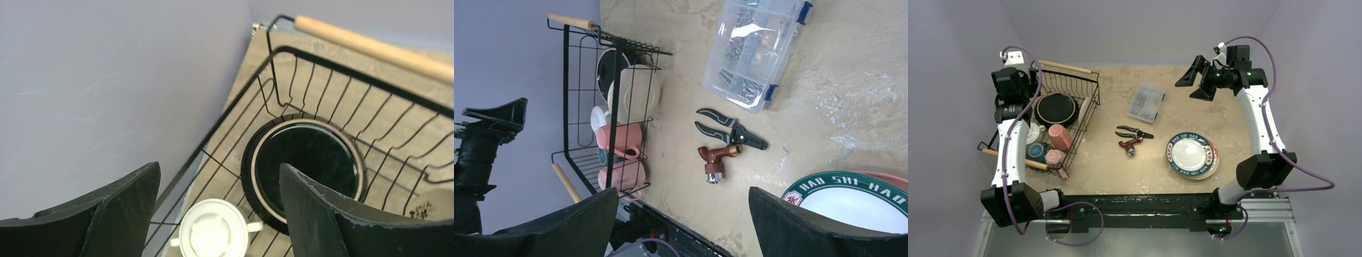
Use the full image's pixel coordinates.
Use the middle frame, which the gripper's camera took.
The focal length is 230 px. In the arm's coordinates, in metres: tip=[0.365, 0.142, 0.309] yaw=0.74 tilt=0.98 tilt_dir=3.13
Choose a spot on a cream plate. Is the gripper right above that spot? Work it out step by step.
Cream plate: pixel (636, 91)
Spot straight below the gripper: (825, 137)
Error right in the image ≈ -0.369 m
Error up in the image ≈ 0.078 m
Image right, in the arm's axes = (cos(yaw), sin(yaw)) = (cos(0.74), sin(0.74)) = (0.738, 0.674)
Image up, in the arm's axes = (-sin(yaw), cos(yaw)) = (-0.674, 0.738)
Move = error right × image right + error up × image up = -0.369 × (0.738, 0.674) + 0.078 × (-0.674, 0.738) = (-0.325, -0.191) m
New position = tip + move = (0.365, 0.142) + (-0.325, -0.191) = (0.040, -0.049) m
Distance to move = √((-0.325)² + (-0.191)²) = 0.377 m
Lined up (within 0.02 m)? 0.377 ≥ 0.02, so no
